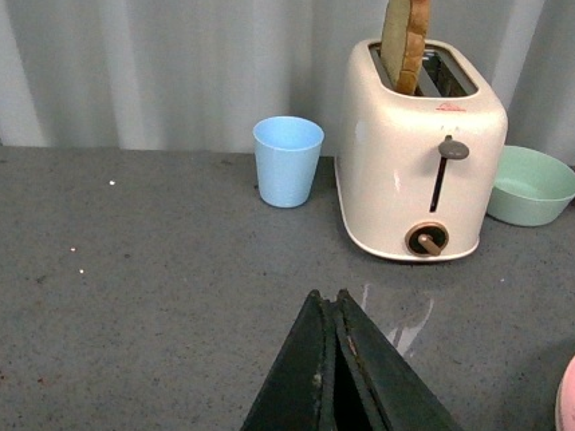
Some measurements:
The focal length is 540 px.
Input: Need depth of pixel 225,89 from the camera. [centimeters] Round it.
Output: 66 cm.
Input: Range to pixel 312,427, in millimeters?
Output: The depth is 66 mm.
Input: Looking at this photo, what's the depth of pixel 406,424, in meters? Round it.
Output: Approximately 0.07 m.
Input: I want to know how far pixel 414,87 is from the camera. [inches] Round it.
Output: That's 20 in.
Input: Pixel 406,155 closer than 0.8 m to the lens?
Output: yes
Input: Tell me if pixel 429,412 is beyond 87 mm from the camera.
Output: no
